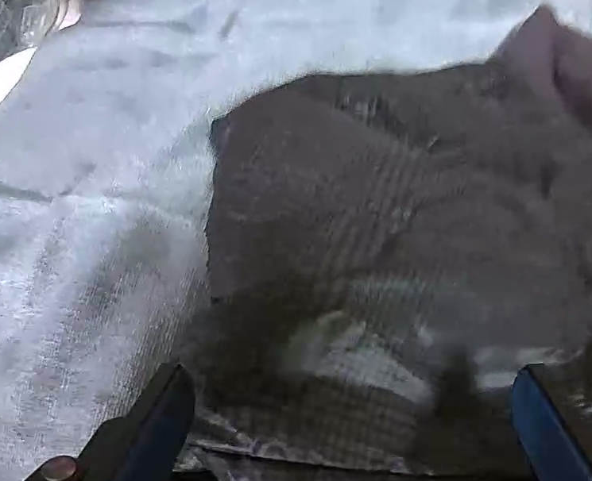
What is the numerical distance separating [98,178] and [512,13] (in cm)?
37.2

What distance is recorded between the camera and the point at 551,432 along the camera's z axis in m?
0.080

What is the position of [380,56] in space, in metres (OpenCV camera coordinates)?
(0.058, -0.132, 0.329)

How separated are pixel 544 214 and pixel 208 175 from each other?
0.565ft

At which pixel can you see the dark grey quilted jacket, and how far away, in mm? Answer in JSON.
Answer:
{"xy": [511, 212], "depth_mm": 208}

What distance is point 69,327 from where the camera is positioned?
194mm

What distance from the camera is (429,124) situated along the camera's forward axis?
0.261m

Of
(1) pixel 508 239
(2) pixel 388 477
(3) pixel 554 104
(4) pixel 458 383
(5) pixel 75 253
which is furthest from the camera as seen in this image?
(3) pixel 554 104

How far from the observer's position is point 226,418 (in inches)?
4.88

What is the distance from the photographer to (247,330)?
150mm

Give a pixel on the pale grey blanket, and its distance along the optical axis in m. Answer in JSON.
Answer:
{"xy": [33, 212], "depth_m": 0.240}

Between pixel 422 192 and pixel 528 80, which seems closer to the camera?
pixel 422 192

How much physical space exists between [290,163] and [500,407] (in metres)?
0.134

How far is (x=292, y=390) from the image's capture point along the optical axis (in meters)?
0.132

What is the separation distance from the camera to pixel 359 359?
0.141 metres

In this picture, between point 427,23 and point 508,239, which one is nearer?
point 508,239

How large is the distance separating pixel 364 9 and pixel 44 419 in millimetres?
379

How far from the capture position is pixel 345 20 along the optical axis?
0.373 metres

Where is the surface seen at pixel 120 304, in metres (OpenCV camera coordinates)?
(-0.076, 0.027, 0.201)
